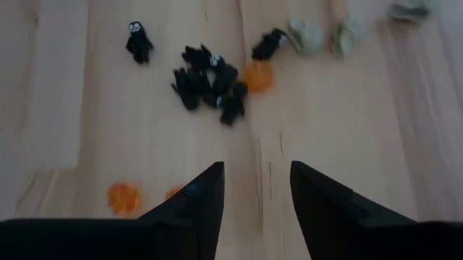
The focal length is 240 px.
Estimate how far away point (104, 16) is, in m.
0.210
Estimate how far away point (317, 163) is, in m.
0.177
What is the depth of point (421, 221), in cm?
16.5
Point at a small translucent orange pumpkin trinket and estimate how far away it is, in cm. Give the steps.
Position in the image: (259, 71)
Edge pixels: (258, 61), (258, 91)
Size in pixels = 91 - 61 = 30 px
Actual size: about 2.3 cm
Depth = focal length * actual size / size in pixels = 240 * 2.3 / 30 = 18.4 cm
